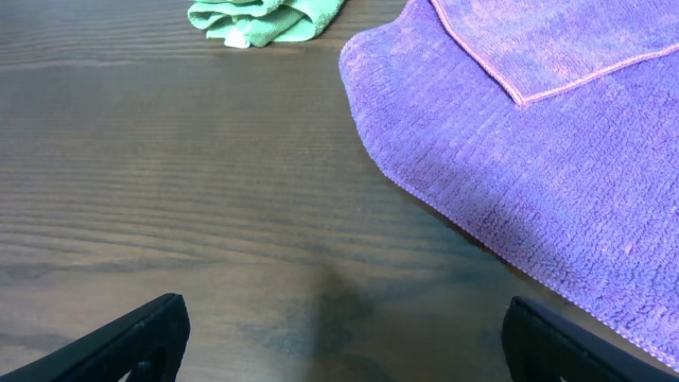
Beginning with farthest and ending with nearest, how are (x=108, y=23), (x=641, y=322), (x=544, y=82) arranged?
(x=108, y=23)
(x=544, y=82)
(x=641, y=322)

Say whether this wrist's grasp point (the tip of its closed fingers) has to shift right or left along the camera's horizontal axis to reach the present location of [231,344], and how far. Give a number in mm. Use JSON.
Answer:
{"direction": "left", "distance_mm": 56}

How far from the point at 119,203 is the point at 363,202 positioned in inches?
6.60

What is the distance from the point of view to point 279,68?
280 mm

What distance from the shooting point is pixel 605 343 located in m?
0.067

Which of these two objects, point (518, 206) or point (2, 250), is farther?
point (2, 250)

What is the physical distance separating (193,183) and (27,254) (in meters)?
0.116

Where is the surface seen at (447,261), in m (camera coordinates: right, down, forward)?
(0.056, 0.037, 0.183)

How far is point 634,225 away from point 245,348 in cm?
21.0

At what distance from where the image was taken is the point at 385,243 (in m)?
0.193

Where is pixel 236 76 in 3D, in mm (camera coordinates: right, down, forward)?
(-87, -94, 282)

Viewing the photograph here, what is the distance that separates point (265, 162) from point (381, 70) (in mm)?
108

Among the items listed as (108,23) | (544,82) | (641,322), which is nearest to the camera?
(641,322)

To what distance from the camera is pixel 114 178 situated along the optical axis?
246 mm

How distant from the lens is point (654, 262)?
0.167 m

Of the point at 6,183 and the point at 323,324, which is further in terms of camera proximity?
the point at 6,183

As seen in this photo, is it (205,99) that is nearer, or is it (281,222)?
(281,222)

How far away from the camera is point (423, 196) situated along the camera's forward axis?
0.202 m

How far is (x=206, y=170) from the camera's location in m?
0.238

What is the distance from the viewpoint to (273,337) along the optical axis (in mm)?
176

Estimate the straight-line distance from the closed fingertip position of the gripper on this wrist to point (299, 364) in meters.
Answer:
0.091

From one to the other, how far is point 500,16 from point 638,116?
0.121 meters

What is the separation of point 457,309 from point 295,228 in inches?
3.90

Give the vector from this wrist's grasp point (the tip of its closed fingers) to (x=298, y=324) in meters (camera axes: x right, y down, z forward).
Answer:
(-0.021, 0.035, 0.083)

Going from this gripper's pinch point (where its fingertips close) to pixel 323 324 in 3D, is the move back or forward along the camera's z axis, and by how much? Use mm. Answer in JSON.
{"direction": "forward", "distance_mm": 81}

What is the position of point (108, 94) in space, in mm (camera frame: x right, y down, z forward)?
(-202, -84, 295)

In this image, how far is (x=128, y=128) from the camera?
27.0cm
